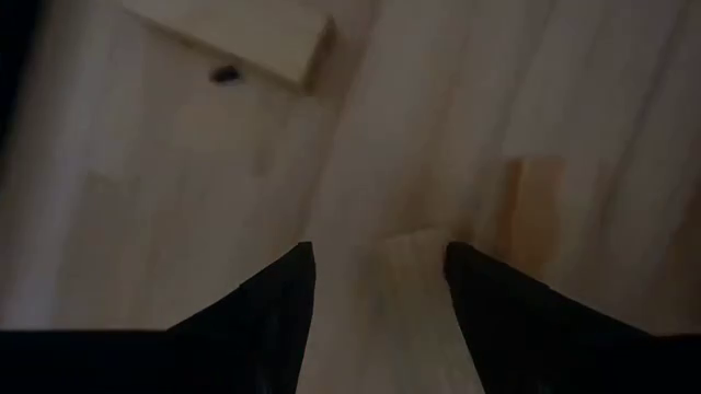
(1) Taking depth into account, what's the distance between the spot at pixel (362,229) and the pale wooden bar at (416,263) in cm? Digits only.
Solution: 2.2
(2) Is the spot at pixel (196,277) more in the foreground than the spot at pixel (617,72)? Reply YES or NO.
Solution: NO
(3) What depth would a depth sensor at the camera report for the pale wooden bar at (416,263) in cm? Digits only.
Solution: 12.4
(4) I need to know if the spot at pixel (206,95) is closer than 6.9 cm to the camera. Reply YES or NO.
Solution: NO
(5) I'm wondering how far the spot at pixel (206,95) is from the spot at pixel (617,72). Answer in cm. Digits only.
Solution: 14.2
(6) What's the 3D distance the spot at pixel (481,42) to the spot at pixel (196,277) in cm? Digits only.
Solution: 13.4
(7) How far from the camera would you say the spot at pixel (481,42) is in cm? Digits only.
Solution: 11.9
